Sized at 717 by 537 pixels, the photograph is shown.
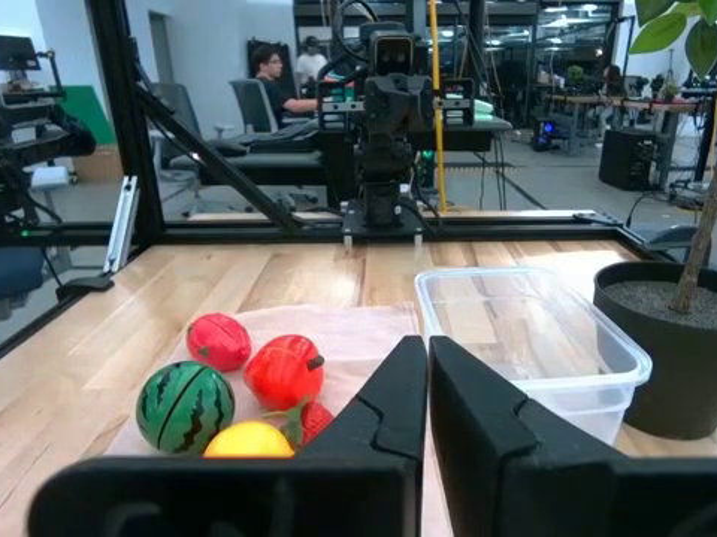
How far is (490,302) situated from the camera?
0.44 m

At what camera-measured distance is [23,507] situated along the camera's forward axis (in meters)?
0.30

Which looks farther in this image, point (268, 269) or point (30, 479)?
point (268, 269)

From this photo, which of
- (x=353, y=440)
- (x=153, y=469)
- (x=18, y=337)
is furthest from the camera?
(x=18, y=337)

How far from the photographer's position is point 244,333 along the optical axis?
1.414 feet

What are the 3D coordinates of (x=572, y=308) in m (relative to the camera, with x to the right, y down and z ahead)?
(0.162, 0.030, 0.356)

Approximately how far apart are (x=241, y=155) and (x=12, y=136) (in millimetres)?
500

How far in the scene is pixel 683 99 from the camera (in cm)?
449.2

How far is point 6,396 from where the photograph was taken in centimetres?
41.7

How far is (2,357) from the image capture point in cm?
47.7

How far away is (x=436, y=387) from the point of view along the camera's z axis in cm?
8.9

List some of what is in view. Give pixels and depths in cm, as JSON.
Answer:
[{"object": "table", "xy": [345, 281], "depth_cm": 62.0}]

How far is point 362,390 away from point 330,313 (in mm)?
455

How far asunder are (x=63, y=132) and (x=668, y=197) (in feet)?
16.29

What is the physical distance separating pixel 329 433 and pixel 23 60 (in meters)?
5.44

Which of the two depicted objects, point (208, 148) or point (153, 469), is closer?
point (153, 469)

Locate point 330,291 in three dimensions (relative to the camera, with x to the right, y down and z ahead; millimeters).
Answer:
(-33, 28, 592)

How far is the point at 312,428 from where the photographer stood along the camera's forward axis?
32.9cm
